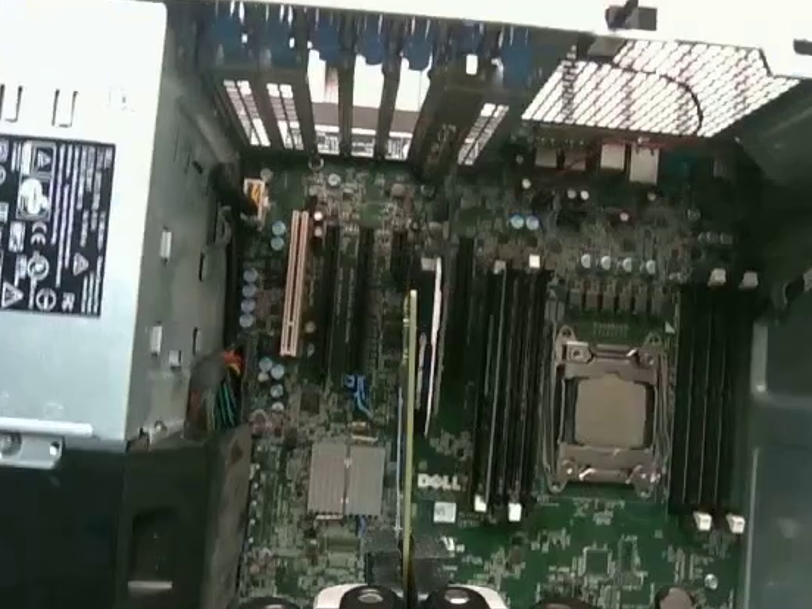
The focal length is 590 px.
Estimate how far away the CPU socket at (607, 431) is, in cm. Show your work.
True span ~ 8.5 cm
Opposite edges: (604, 483), (613, 345)
Span in the image = sqrt((613 - 604)**2 + (483 - 345)**2) = 138 px
Distance = focal length * true span / span in the image = 590 * 8.5 / 138 = 36.3 cm
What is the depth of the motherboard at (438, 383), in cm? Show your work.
True span ~ 31.4 cm
Opposite edges: (228, 364), (735, 412)
Span in the image = sqrt((735 - 228)**2 + (412 - 364)**2) = 509 px
Distance = focal length * true span / span in the image = 590 * 31.4 / 509 = 36.4 cm
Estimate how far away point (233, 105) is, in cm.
28.3
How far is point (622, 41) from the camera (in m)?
0.220
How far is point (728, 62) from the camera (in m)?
0.239
